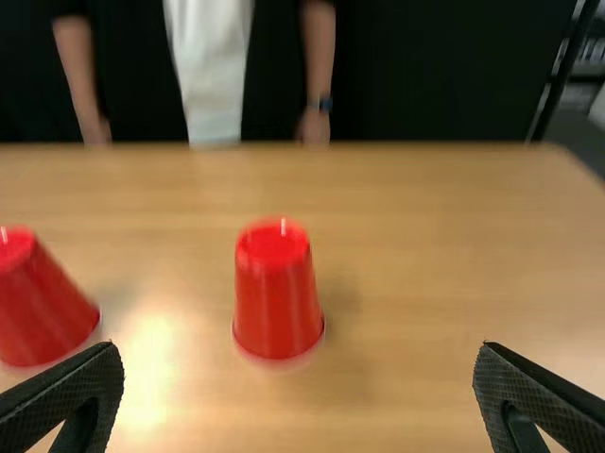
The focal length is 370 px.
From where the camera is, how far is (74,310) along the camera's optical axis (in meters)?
0.351

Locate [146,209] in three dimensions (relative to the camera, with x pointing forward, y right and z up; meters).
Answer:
(0.543, -0.221, 0.027)

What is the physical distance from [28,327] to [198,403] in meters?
0.166

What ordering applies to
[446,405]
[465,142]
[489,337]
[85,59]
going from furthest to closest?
[465,142] → [85,59] → [489,337] → [446,405]

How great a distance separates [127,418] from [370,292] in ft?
0.865

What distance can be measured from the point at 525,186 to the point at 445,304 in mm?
302

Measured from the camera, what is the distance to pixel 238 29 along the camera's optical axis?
2.097 feet

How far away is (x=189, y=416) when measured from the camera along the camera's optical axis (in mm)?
307

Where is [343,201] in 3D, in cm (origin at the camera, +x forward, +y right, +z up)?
(54.7, 7.0, 4.0)

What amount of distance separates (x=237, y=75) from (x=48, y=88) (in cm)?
44.3

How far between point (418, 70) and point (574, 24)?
0.369 metres

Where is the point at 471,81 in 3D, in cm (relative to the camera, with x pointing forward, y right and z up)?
(87.2, 41.9, 35.2)

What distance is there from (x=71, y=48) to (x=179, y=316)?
617mm

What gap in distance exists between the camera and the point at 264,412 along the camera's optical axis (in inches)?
12.14

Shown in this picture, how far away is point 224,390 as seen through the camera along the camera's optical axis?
32.5 centimetres

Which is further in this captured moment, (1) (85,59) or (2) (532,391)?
(1) (85,59)

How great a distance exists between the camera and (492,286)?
41.3cm

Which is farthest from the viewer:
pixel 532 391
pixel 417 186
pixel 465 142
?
pixel 465 142

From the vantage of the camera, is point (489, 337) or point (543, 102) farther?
point (543, 102)

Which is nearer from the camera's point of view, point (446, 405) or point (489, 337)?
point (446, 405)

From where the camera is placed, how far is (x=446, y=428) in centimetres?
29.5

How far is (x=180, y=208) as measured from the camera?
545 millimetres

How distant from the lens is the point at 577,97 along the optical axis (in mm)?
1550
